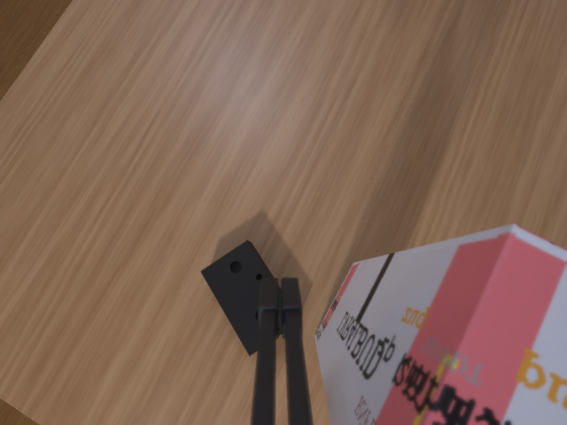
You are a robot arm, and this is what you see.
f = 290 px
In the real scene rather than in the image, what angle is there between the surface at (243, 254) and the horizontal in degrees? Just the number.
0
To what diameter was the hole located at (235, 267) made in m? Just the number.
0.01
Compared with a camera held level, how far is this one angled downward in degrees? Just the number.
77
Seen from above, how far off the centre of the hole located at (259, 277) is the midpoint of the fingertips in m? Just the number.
0.03
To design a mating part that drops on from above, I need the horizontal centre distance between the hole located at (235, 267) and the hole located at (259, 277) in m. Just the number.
0.02
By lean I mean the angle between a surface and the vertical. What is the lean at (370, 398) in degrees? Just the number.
0
